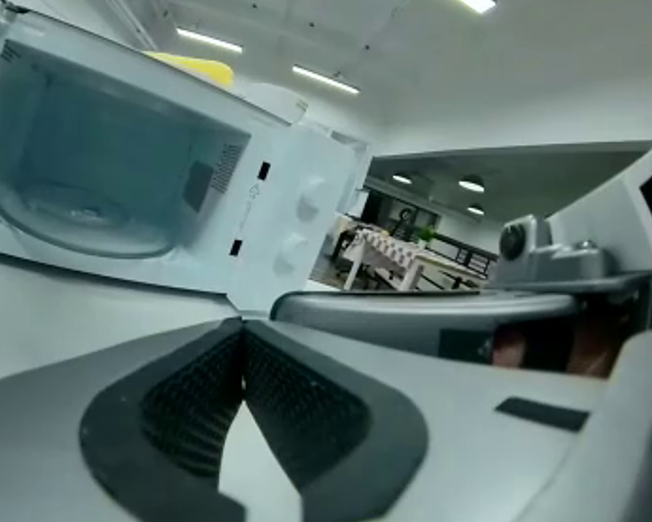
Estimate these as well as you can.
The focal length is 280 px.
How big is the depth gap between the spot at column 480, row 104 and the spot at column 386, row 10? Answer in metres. 0.96 m.
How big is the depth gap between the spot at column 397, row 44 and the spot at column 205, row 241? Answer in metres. 3.16 m.
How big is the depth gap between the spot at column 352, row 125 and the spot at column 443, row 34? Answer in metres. 2.11 m.
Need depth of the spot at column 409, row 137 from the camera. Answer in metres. 4.76 m.
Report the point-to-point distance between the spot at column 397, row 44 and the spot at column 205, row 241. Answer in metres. 4.59 m.
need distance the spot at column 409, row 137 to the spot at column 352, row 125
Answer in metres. 1.10 m.
